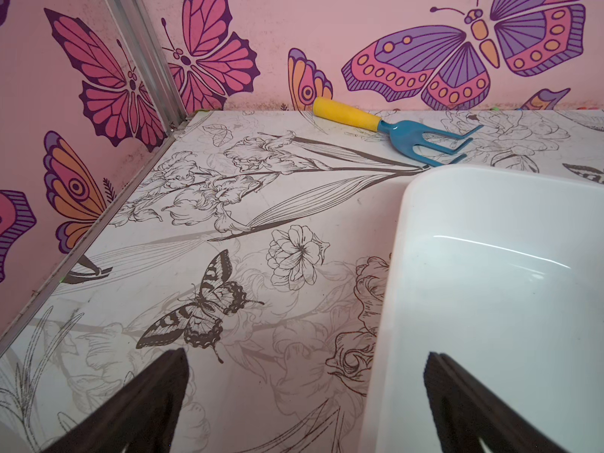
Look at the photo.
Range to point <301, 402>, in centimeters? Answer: about 15.6 cm
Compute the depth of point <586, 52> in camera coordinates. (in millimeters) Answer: about 318 mm
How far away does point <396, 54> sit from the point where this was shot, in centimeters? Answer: about 35.0 cm
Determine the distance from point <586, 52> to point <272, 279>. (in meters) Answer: about 0.478 m
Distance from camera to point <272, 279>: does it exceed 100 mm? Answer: yes
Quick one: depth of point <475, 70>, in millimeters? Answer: about 348 mm
